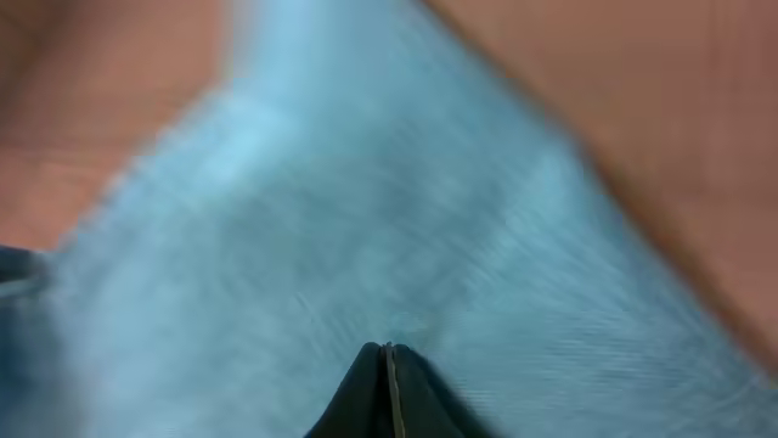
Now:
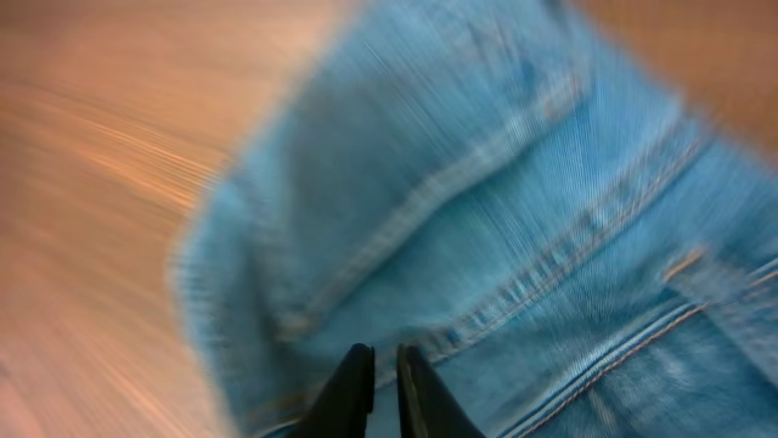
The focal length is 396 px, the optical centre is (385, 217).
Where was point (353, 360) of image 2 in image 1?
on the gripper
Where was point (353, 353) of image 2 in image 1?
on the gripper
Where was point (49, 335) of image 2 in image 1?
out of view
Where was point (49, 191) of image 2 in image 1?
out of view
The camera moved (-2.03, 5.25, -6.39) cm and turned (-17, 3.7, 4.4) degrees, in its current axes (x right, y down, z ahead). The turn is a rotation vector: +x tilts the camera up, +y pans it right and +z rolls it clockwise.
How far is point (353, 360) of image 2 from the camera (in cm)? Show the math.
Match in image 1: it moves with the camera, so can't triangulate
Estimated depth: about 8.3 cm
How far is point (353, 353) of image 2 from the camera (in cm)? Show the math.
Match in image 1: it moves with the camera, so can't triangulate
Estimated depth: about 8.6 cm
